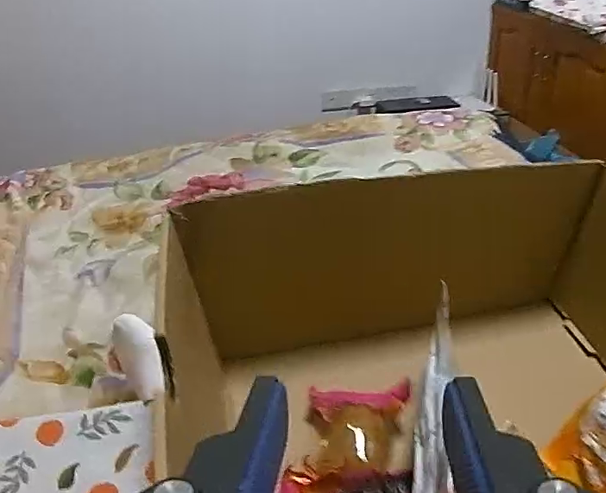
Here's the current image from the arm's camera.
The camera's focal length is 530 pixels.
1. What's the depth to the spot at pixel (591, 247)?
34 cm
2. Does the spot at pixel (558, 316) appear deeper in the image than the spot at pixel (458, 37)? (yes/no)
No
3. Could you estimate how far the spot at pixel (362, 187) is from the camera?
31 cm
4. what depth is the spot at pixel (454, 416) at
10 cm
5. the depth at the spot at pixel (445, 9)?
195 cm
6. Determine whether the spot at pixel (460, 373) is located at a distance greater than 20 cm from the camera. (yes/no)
Yes
